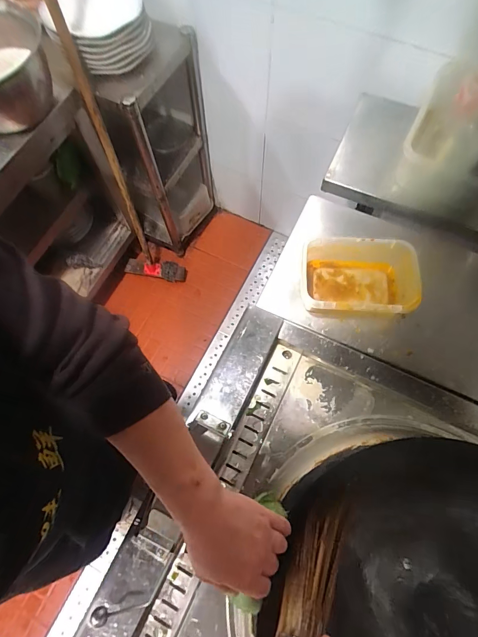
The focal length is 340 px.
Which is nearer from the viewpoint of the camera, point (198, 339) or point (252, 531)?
point (252, 531)

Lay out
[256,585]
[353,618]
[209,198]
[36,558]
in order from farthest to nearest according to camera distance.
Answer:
[209,198] → [353,618] → [36,558] → [256,585]

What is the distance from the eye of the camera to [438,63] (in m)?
0.961

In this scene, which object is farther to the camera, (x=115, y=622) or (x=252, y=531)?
(x=115, y=622)

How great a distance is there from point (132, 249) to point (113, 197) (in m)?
0.382

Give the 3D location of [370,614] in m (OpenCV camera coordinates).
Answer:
(0.192, 0.433, 0.503)

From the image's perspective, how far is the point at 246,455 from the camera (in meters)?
0.635

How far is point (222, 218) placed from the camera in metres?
1.713

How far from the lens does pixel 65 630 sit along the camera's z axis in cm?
118.3

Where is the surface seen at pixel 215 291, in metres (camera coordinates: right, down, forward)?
(-0.111, -0.124, 1.597)

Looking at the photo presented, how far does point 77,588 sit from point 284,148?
69.27 inches

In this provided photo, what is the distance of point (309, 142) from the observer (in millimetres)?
1181

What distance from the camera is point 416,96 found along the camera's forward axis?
1.075m

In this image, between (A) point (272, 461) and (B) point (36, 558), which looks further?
(A) point (272, 461)

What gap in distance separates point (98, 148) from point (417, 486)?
3.848 ft

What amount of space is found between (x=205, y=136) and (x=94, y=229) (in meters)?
0.554

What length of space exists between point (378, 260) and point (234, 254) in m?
1.016

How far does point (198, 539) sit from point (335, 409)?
0.385m

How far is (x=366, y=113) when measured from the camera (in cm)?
90.8

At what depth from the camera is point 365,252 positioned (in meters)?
0.682

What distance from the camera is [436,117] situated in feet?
2.922

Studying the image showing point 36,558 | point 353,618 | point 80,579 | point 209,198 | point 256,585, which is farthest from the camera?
point 209,198

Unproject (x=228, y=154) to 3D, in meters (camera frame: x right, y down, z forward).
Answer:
(-0.045, -0.680, 1.420)
